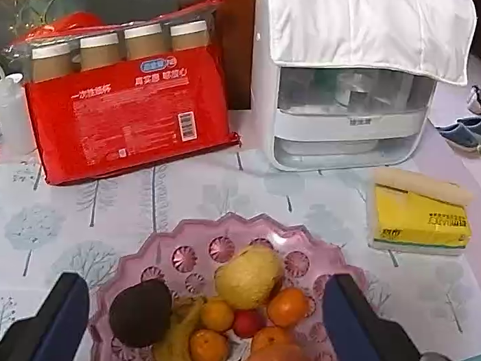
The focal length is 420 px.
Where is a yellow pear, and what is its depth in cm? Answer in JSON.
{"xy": [249, 276], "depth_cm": 39.0}
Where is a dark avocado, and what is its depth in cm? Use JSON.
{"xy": [139, 312], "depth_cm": 35.3}
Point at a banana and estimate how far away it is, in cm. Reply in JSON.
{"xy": [180, 355], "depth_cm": 36.5}
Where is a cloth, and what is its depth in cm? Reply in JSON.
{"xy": [355, 67], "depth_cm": 46.4}
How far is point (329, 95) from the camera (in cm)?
53.8
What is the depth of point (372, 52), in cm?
45.7
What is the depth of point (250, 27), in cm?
66.8
